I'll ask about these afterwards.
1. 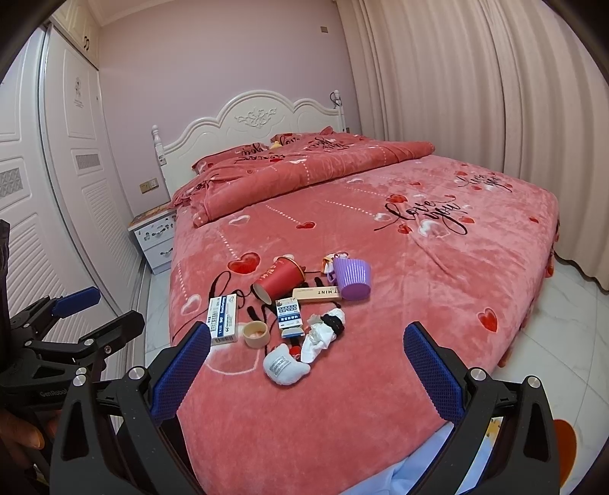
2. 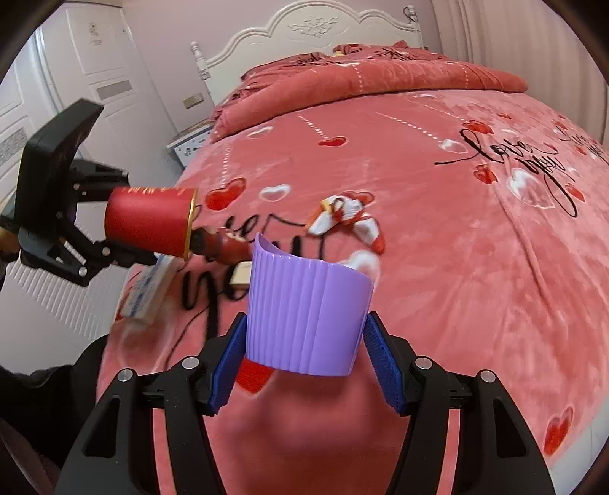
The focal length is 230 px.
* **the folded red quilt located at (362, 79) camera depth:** 2 feet
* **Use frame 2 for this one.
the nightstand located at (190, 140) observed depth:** 4 feet
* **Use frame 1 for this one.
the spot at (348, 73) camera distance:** 6 feet
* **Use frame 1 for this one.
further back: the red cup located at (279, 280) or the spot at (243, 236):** The spot at (243, 236)
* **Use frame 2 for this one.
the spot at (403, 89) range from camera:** 2 feet
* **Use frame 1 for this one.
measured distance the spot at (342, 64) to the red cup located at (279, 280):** 9 feet
